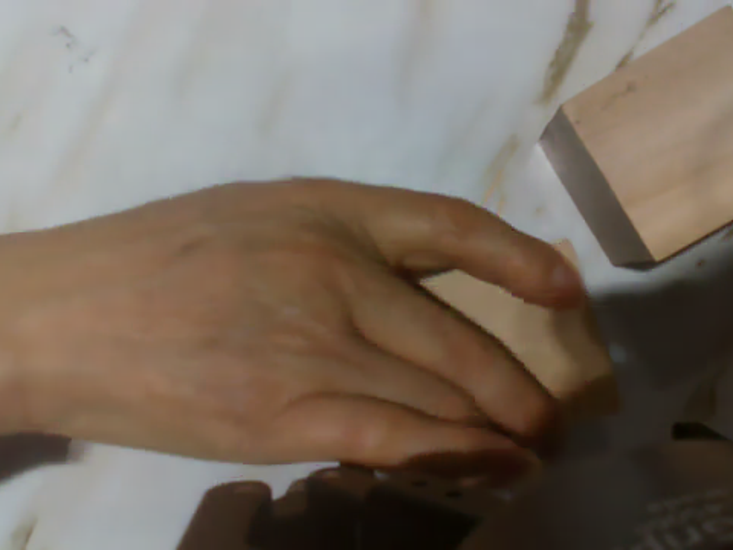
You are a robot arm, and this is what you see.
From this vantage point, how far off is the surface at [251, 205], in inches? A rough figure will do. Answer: Its depth is about 8 inches.
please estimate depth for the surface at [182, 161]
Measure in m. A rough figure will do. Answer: I'd say 0.29 metres.
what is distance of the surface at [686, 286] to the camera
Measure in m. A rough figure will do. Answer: 0.26 metres, roughly.
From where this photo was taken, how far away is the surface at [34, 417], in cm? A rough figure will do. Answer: It's 19 centimetres away.
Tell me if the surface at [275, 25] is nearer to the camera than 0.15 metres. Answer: No.
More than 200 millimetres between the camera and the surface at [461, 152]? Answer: Yes.
